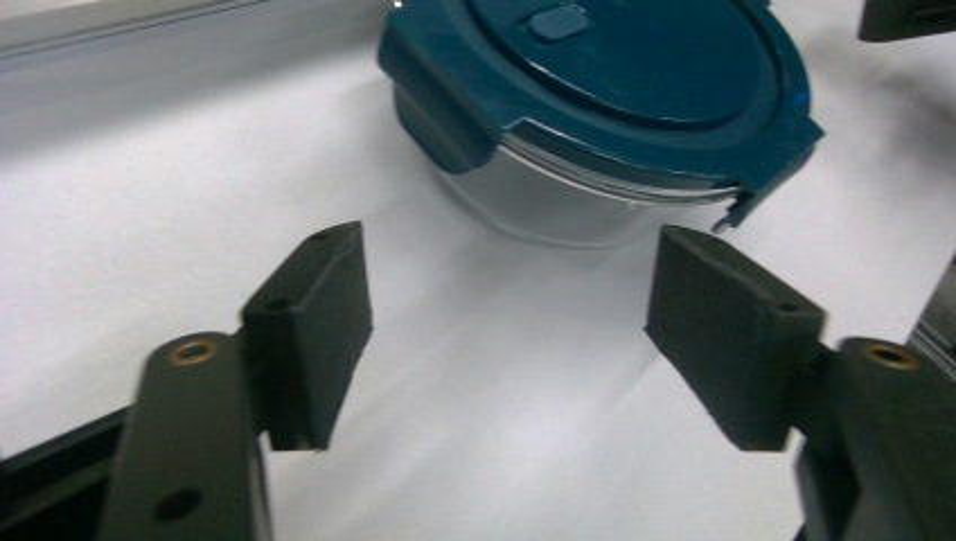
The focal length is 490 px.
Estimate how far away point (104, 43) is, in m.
0.19
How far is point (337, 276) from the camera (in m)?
0.09
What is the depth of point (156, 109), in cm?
17.9
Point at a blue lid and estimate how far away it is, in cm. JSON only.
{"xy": [652, 89], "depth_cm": 14.4}
